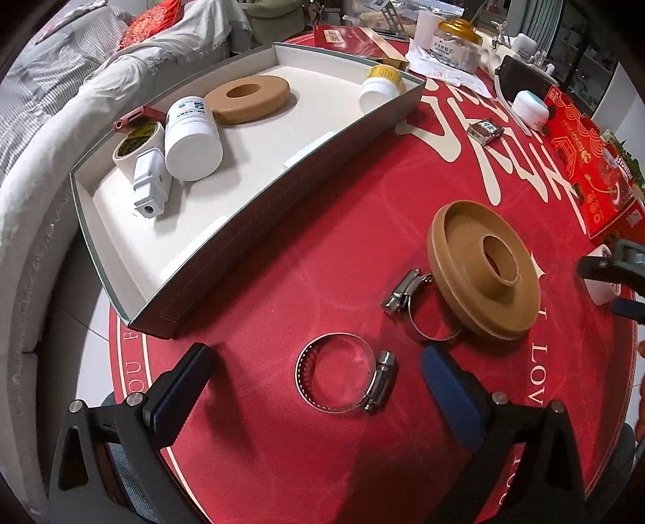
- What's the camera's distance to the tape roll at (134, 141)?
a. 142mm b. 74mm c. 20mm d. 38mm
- a
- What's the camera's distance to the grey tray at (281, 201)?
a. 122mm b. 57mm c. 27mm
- a
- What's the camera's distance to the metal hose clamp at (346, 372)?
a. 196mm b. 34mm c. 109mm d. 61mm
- c
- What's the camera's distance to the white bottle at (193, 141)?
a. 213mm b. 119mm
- b
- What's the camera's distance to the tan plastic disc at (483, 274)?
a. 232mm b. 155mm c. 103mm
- c
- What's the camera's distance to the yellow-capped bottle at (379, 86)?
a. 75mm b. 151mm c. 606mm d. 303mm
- b
